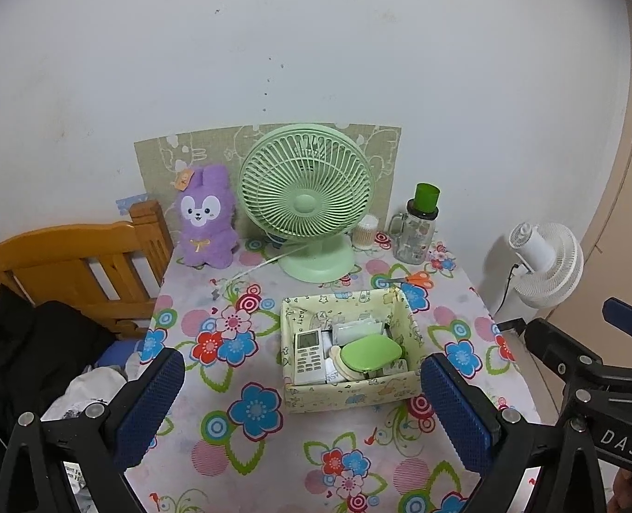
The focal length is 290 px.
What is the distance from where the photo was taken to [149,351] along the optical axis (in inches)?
17.15

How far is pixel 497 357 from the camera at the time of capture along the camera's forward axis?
0.45 meters

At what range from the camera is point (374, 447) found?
1.101 ft

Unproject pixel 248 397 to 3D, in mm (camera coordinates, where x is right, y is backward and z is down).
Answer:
(-102, -392, 217)

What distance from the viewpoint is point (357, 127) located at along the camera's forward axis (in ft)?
1.86

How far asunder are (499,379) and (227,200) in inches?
25.44

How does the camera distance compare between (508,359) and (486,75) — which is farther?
(486,75)

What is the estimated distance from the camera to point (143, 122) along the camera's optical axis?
0.47 metres

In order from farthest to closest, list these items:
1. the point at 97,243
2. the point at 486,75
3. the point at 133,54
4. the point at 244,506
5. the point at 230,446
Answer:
the point at 97,243 → the point at 486,75 → the point at 133,54 → the point at 230,446 → the point at 244,506

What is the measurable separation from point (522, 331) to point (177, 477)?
1.71m

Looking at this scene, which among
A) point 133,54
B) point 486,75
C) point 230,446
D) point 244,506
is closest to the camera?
point 244,506

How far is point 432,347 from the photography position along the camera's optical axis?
471 millimetres

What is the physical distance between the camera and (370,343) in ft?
1.39

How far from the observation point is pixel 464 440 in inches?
2.68

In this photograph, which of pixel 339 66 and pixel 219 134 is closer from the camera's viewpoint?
pixel 339 66

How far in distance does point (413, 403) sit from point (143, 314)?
2.581 feet

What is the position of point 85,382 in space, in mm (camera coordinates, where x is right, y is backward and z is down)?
(-574, -483, 311)

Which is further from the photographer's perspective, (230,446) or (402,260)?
(402,260)

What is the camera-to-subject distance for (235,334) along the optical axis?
18.98 inches

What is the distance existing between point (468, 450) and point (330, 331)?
43.0 centimetres

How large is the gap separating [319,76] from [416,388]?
22.74 inches

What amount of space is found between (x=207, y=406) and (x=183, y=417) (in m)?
0.04

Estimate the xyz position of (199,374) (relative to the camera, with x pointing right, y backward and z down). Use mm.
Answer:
(-192, -414, 195)
